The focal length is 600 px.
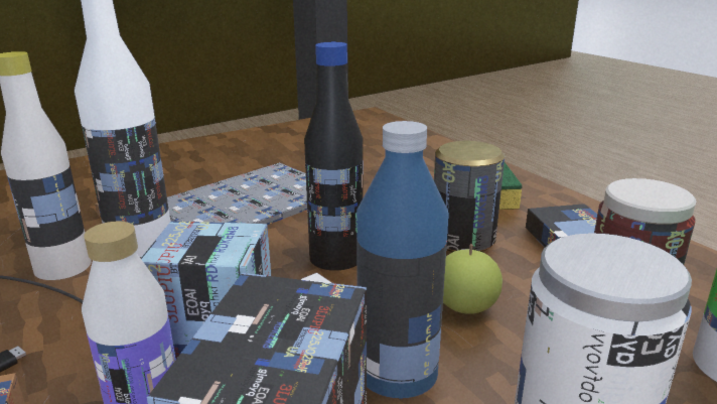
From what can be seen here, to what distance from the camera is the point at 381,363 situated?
458mm

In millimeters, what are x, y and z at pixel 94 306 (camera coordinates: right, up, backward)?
(-163, -65, -364)

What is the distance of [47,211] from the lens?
0.599 metres

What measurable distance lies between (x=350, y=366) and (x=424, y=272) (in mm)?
157

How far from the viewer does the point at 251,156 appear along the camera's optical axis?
0.983 metres

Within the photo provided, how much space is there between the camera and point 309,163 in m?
0.610

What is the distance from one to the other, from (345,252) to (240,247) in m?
0.216

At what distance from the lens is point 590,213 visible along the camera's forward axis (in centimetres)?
71.5

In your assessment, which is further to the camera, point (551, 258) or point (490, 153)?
point (490, 153)

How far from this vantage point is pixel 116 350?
37.0 cm

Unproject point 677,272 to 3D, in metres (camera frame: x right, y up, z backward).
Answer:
(0.183, -0.041, -0.357)

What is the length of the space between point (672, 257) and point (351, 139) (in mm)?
312

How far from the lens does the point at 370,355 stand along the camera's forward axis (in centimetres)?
46.3

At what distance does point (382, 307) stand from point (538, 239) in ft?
1.085

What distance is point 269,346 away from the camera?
25.8cm

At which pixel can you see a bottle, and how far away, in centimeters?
(402, 266), 42.0 centimeters
